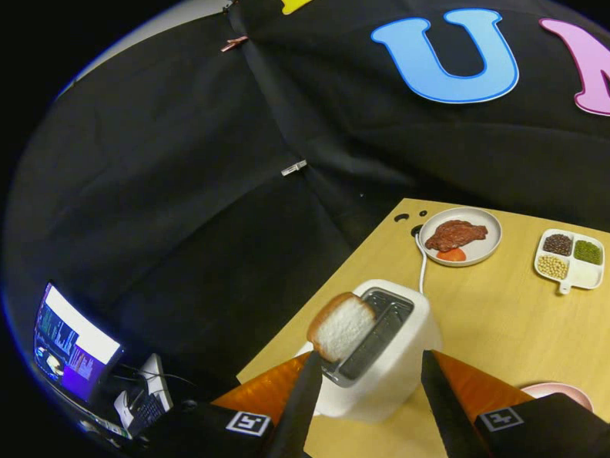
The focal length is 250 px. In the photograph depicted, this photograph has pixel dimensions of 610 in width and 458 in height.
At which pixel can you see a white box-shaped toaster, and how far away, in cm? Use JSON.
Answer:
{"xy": [387, 356], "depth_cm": 23.1}

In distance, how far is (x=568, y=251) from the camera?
0.30 meters

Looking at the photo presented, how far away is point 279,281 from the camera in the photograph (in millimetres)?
926

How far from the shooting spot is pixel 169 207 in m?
0.72

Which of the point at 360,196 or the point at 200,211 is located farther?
the point at 360,196

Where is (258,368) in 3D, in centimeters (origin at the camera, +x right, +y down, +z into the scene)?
(-13.4, 36.6, 51.3)

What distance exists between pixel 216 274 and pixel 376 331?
26.67 inches

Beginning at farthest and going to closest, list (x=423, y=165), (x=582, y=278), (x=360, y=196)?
(x=360, y=196) > (x=423, y=165) > (x=582, y=278)

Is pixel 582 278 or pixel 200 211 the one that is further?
pixel 200 211

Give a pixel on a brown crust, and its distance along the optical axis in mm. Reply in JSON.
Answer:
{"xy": [320, 319], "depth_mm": 283}

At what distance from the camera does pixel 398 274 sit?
540 millimetres

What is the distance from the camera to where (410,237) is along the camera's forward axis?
0.63 m

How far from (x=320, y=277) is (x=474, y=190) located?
0.68m

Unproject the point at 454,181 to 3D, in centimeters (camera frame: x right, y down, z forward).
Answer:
(42.0, -17.3, 63.3)

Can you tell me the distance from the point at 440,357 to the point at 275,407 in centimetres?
9.3

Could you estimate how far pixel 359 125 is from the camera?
74.2 centimetres

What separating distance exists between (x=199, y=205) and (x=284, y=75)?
0.58 m

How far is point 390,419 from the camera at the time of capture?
274mm

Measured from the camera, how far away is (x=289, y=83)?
2.517ft
